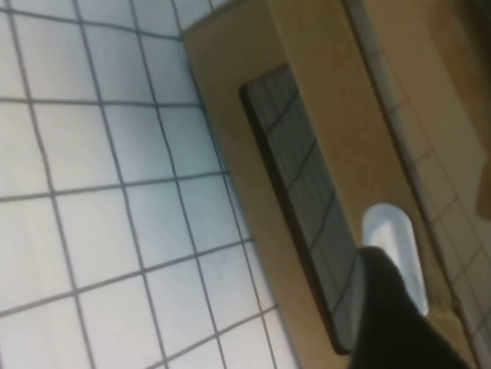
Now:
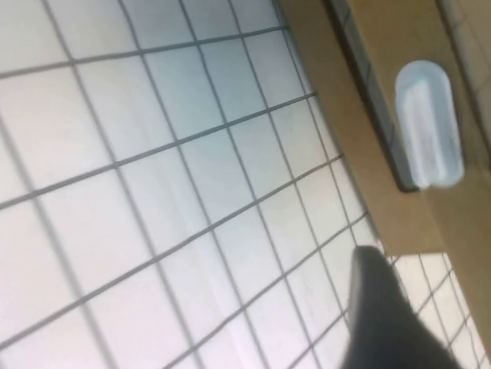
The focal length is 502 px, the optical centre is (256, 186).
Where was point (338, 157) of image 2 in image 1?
[273, 307]
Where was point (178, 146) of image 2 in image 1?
[78, 296]
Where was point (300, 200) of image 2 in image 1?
[222, 359]
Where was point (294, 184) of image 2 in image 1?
[217, 338]
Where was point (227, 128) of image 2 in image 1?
[143, 274]
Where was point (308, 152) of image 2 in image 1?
[239, 302]
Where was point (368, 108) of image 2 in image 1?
[302, 261]
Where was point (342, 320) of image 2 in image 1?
out of view
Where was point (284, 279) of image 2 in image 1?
out of view
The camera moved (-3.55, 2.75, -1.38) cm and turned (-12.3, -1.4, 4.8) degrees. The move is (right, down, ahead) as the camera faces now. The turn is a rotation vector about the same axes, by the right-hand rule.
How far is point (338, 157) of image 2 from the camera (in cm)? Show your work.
Match in image 1: (273, 307)
Lens distortion: small
With the camera's turn undone = (273, 307) rotated by (12.3, 1.4, -4.8) degrees = (290, 195)
Shift in x = 290 - 338 = -48 px
Pixels from centre = 290 - 256 = 34 px
Depth = (focal length * move right - pixels from centre * move ahead) / shift = (502 * (-3.55) - 34 * (-1.38)) / (-48) = (-1782.1 - (-46.92)) / (-48) = -1735.18 / (-48) = 36.1 cm
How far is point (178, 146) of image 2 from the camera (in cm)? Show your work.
Match in image 1: (78, 296)
Lens distortion: small
With the camera's turn undone = (78, 296) rotated by (12.3, 1.4, -4.8) degrees = (101, 200)
Shift in x = 101 - 178 = -77 px
Pixels from centre = 101 - 256 = -155 px
Depth = (focal length * move right - pixels from centre * move ahead) / shift = (502 * (-3.55) - (-155) * (-1.38)) / (-77) = (-1782.1 - 213.9) / (-77) = -1996 / (-77) = 25.9 cm
